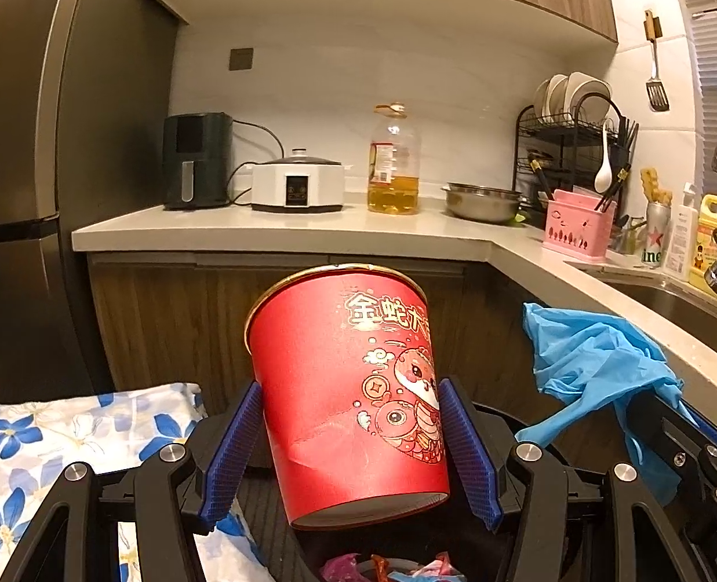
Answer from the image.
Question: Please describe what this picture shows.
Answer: A gripper holds a red paper container with cartoon decoration above a dark bin containing some wrappers, with a blue glove-like item to the right and a kitchen counter bearing appliances, a bottle of oil and a dish rack behind.

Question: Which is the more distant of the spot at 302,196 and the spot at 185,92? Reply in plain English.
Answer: Probably the spot at 185,92.

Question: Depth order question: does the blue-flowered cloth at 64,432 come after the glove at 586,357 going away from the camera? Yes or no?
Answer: yes

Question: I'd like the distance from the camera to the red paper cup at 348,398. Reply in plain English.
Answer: I'd say 9.9cm.

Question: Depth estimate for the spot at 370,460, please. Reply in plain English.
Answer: Around 8.7cm.

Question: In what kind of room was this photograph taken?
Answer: A kitchen

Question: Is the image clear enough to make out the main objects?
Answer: Yes, the main objects are in reasonably sharp focus and adequately lit.

